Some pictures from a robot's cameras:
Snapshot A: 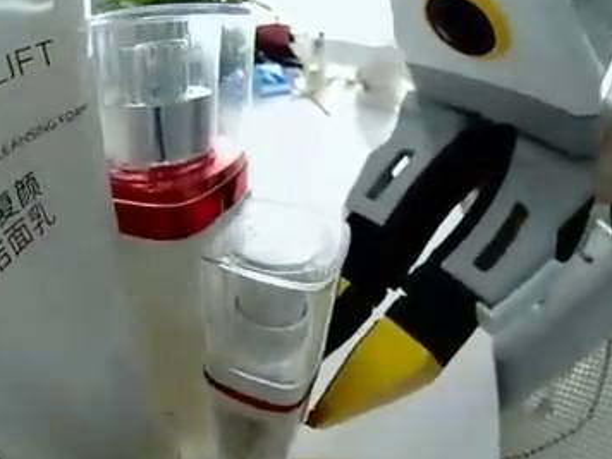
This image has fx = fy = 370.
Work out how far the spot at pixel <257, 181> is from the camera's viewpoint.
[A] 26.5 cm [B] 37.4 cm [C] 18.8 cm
[B]
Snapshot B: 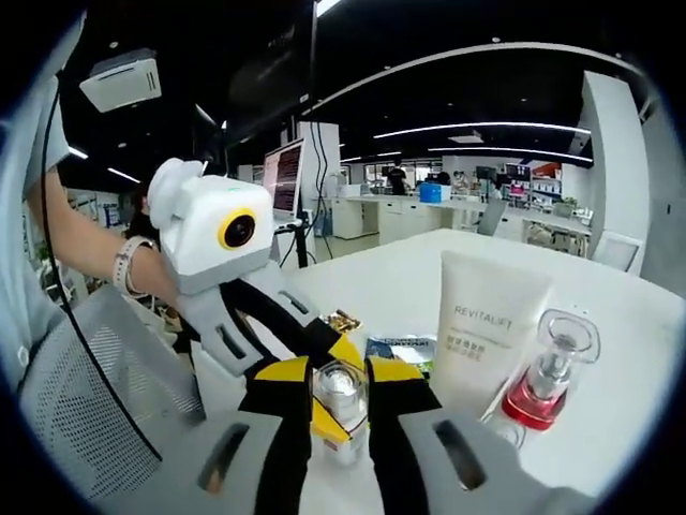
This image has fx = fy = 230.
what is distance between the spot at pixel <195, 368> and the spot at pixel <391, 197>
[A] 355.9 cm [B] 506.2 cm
[A]
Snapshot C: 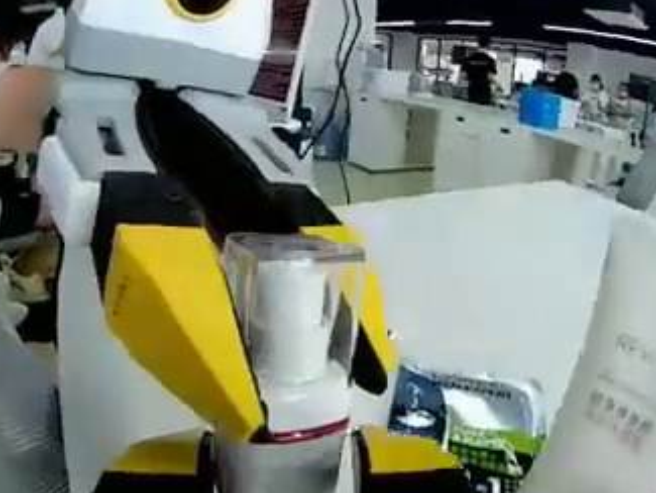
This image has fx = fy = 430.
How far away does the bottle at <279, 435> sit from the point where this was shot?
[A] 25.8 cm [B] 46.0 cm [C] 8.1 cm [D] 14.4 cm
[C]
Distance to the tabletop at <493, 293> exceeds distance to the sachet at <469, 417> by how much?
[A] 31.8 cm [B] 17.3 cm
[B]
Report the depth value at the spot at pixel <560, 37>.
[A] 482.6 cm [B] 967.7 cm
[A]
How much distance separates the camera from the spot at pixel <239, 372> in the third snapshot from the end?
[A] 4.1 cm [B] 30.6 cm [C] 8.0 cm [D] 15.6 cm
[C]
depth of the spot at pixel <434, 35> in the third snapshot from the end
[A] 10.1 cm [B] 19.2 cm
[A]
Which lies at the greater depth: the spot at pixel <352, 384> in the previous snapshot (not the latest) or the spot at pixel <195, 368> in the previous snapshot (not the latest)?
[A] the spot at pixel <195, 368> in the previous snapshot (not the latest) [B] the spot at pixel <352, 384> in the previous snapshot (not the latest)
[A]
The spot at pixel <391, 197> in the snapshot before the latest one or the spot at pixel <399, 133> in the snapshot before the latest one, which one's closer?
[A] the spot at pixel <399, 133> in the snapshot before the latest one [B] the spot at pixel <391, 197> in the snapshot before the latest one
[B]
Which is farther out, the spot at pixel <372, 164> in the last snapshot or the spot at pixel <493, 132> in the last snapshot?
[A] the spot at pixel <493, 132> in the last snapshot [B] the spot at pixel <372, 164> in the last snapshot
[B]
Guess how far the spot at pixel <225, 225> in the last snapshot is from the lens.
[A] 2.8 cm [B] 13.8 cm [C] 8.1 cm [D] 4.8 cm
[B]
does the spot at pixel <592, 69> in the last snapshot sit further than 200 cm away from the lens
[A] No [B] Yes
[B]
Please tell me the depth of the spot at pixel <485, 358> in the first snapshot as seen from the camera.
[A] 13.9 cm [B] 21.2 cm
[B]
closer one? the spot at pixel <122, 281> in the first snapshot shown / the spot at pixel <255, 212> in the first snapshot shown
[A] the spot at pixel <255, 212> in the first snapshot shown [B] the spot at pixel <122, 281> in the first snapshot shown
[B]
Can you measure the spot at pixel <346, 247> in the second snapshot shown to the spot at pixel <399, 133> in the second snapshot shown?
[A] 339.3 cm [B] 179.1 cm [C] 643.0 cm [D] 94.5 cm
[A]
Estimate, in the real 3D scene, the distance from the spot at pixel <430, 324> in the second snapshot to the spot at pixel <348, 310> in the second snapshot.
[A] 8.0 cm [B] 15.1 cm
[B]
